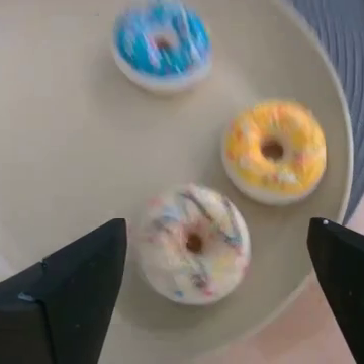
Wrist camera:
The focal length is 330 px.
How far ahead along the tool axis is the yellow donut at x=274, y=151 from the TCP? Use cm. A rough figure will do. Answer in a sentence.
The axial distance from the jaws to the yellow donut at x=274, y=151 is 6 cm.

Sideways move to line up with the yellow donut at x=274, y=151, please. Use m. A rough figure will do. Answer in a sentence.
The TCP must translate sideways to align with the yellow donut at x=274, y=151, by 0.03 m right.

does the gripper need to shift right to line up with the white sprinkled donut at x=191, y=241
Nope

